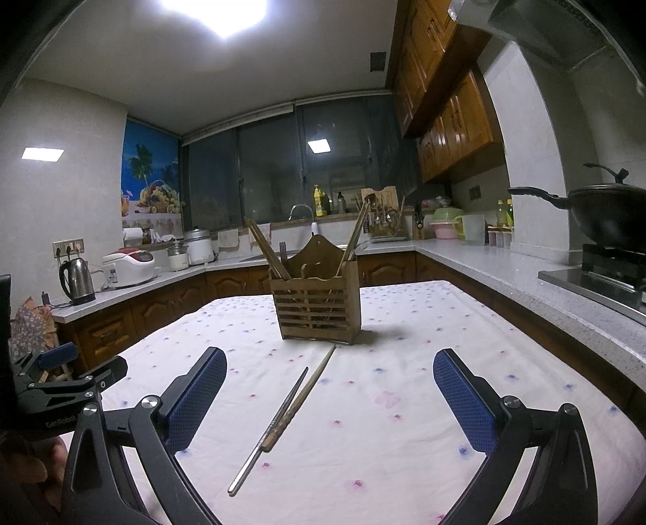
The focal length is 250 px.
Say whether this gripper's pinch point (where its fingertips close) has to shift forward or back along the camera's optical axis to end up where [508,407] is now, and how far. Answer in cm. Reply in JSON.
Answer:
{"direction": "back", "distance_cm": 7.1}

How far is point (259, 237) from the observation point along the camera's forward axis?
0.427m

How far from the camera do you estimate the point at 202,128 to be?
2.087m

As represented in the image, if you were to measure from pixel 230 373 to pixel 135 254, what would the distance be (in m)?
1.209

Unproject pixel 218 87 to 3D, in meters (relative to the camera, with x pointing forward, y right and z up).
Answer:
(1.475, -0.925, 1.595)

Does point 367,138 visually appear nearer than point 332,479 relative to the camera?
No

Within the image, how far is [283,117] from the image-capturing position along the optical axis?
2047 millimetres

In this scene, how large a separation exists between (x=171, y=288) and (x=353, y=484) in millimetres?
1478

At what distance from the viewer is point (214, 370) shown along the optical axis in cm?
9.4

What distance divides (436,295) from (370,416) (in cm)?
43.8

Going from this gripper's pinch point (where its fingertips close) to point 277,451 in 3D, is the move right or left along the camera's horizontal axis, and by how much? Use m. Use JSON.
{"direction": "left", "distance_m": 0.048}

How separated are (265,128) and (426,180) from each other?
1.598 metres

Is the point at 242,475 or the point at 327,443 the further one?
the point at 327,443

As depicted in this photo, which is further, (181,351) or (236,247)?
(236,247)

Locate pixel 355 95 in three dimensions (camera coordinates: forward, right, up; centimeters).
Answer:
(188.7, 26.1, 172.6)

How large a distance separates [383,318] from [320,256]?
0.180 metres

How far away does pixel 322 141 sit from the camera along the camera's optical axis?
6.709ft

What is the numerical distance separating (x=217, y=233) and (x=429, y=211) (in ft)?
6.096

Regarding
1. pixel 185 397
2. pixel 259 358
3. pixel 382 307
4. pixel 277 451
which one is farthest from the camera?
pixel 382 307

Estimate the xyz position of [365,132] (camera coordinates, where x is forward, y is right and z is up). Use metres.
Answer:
(1.974, 0.342, 1.314)

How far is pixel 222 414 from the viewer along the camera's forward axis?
0.784 feet

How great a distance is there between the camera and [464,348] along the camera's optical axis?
316mm

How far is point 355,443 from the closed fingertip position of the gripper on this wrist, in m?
0.134

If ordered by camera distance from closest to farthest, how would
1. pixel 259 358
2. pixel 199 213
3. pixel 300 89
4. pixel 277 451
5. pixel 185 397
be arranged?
pixel 185 397, pixel 277 451, pixel 259 358, pixel 300 89, pixel 199 213

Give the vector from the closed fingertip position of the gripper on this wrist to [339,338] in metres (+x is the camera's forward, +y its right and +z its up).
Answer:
(0.282, 0.017, -0.067)

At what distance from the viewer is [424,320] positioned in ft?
1.475

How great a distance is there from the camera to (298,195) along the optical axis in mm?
2135
